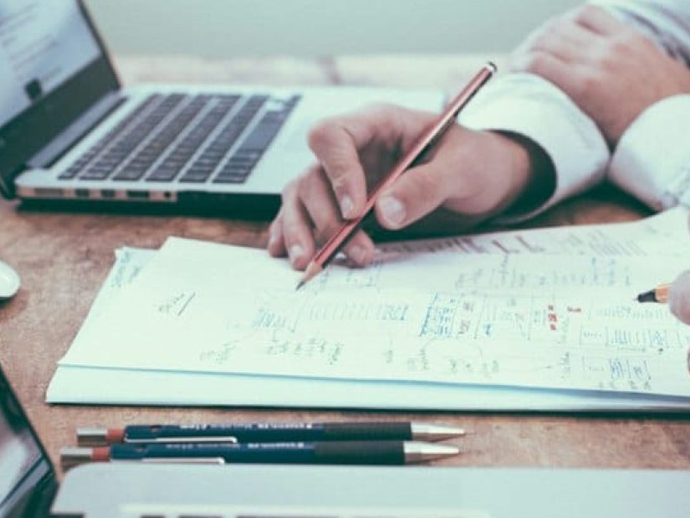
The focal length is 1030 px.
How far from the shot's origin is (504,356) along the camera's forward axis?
0.55 m

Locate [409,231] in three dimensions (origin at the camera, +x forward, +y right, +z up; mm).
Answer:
(756, 47, 20)

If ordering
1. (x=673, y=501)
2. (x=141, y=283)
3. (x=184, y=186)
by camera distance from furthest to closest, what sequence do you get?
(x=184, y=186) → (x=141, y=283) → (x=673, y=501)

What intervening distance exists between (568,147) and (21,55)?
480 millimetres

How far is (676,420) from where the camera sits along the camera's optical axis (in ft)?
1.71

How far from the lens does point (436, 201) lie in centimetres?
71

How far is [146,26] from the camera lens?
1.85 metres

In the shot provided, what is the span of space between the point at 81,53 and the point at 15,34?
0.13 m

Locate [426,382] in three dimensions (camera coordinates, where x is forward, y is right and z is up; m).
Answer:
(0.53, 0.04, -0.06)

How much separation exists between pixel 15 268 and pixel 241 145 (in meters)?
0.26

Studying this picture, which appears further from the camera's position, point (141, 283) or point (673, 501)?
point (141, 283)

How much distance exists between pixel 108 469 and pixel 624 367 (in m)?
0.27

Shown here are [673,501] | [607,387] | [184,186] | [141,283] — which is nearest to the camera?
[673,501]

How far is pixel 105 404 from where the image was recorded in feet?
1.73

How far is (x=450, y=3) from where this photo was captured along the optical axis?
6.04ft

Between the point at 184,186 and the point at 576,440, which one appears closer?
the point at 576,440

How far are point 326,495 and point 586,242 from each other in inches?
14.7

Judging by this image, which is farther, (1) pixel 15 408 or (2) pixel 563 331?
(2) pixel 563 331

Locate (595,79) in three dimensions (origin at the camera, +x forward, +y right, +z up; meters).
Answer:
(0.92, 0.22, 0.16)

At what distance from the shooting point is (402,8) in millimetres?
1839

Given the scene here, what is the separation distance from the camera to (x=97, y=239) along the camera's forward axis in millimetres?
759

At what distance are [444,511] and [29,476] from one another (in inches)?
7.1

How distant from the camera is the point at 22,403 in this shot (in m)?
0.53
